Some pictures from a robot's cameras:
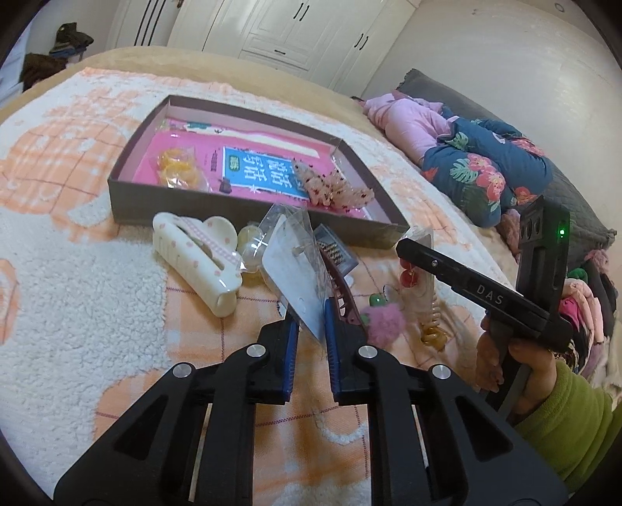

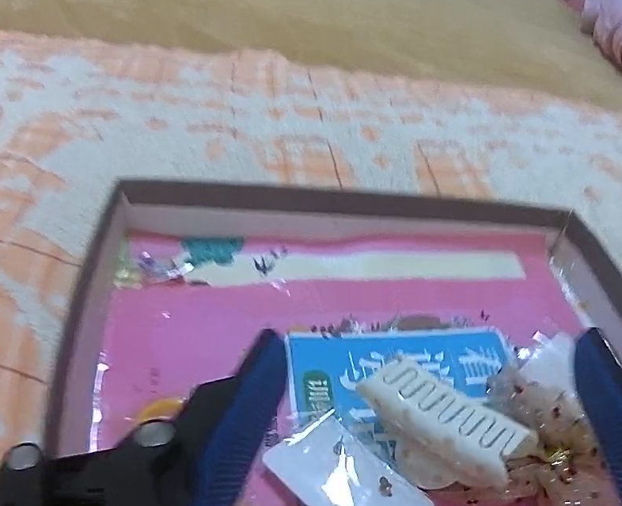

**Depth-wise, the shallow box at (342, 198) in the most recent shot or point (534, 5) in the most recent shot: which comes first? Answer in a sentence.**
The shallow box at (342, 198) in the most recent shot is closest.

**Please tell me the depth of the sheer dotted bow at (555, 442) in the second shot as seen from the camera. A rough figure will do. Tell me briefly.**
19 cm or so.

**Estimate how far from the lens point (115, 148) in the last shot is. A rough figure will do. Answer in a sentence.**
It's 34 cm away.

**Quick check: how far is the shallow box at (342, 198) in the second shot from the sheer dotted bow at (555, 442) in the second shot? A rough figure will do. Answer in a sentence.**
My estimate is 18 cm.

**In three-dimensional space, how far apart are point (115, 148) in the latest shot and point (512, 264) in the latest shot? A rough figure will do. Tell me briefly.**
30 cm

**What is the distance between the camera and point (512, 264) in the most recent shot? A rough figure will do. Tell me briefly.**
31 cm, roughly.

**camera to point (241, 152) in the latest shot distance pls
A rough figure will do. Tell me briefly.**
Approximately 36 cm.

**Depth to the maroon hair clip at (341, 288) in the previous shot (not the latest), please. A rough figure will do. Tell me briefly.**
Looks like 16 cm.

